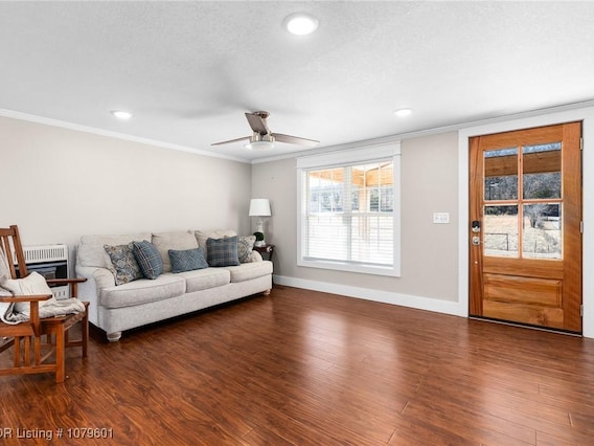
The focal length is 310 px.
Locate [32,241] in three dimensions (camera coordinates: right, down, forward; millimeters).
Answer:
(-2936, 204, 3290)

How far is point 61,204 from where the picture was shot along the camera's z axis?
3.52 m

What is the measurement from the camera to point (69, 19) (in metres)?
1.68

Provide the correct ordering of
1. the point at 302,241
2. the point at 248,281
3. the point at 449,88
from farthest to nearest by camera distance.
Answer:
the point at 302,241 > the point at 248,281 > the point at 449,88

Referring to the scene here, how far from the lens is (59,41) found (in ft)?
6.18

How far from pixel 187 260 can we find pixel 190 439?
264 centimetres

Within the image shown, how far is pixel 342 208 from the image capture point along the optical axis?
499 centimetres

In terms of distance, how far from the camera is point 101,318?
3.00 m

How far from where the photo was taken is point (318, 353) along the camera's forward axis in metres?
2.74

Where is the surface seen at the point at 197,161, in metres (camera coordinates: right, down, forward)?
(-1.67, -1.02, 5.03)

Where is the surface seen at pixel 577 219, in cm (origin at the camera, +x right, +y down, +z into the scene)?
(287, -4, 324)

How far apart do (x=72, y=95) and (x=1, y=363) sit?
239cm

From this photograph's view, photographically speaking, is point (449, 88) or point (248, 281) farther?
point (248, 281)

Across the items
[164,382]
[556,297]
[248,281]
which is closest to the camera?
[164,382]

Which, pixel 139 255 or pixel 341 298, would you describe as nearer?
pixel 139 255

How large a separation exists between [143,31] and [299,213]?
3.78 metres

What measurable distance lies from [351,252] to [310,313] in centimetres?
139

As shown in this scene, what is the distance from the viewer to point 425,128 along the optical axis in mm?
3975

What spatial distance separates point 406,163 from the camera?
4.27m

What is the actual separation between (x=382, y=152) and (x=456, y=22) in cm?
268

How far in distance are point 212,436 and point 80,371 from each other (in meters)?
1.43

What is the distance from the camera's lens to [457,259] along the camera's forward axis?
12.8ft
